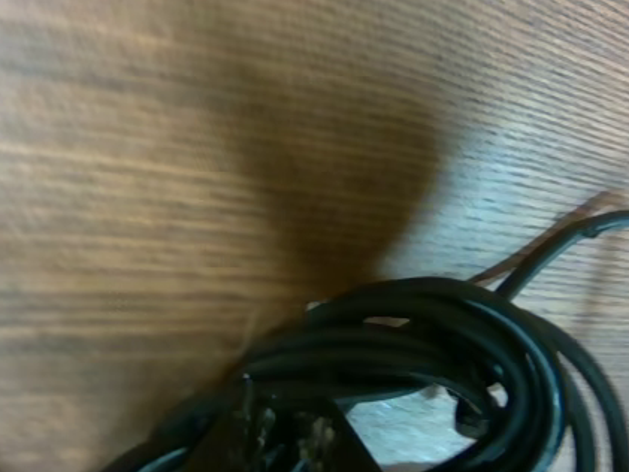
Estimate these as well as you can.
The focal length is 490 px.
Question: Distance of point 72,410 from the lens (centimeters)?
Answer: 10.6 centimeters

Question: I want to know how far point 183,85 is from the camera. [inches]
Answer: 3.7 inches

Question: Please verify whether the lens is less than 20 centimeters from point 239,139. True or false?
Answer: true

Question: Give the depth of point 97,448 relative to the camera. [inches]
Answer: 4.4 inches

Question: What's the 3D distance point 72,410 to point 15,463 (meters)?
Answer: 0.018 meters

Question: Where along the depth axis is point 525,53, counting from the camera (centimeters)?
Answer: 12.8 centimeters

